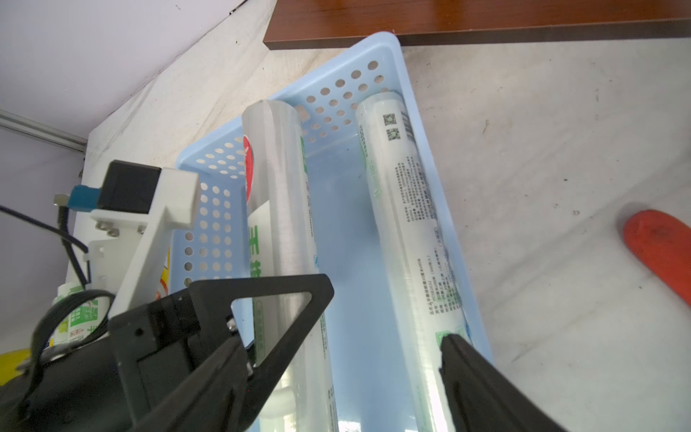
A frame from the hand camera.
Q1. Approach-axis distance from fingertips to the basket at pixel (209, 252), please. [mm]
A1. 159 mm from the fingertips.

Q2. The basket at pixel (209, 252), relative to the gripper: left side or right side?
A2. Left!

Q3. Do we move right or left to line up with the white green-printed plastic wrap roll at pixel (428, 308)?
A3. Pretty sure it's right.

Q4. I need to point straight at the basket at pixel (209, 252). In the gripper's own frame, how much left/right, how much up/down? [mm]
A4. To line the gripper up with the basket at pixel (209, 252) in its own frame, it should move 148 mm to the left and 71 mm down.

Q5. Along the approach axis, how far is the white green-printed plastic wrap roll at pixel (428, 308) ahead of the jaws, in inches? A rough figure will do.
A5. 2 in ahead.

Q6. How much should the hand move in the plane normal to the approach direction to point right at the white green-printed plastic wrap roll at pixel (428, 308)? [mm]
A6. It's 58 mm to the right and 39 mm down.

